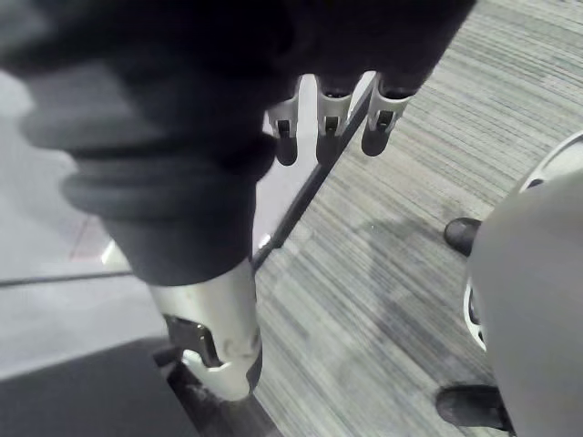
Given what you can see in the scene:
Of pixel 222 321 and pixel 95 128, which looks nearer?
pixel 95 128

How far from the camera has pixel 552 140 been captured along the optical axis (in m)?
0.502

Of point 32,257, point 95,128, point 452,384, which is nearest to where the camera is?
point 95,128

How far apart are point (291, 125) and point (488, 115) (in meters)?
0.621

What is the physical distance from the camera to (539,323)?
15.2 cm

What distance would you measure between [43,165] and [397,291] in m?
0.630

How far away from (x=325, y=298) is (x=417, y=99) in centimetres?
51.3

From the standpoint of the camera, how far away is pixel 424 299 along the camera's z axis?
586 millimetres

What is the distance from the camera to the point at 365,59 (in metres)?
0.066

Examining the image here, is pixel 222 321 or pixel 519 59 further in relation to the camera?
pixel 519 59

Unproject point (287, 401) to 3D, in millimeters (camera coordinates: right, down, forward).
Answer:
(8, 455, 734)

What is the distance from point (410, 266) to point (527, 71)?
0.442 m

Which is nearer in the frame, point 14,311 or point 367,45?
point 367,45

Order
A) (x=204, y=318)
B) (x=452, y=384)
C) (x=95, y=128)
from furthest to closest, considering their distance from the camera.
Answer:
(x=452, y=384), (x=204, y=318), (x=95, y=128)

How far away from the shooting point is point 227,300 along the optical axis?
0.068 meters

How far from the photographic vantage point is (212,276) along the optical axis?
64mm

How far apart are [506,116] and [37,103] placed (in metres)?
0.718

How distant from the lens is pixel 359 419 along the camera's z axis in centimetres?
63.2

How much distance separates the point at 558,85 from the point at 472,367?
22.01 inches

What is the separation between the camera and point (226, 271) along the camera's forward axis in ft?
0.214

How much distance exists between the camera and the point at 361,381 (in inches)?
25.05

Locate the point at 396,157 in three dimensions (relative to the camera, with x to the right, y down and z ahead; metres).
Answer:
(0.261, -0.169, 0.640)

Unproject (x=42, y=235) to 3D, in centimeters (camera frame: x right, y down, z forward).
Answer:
(-26.6, 0.6, 30.2)
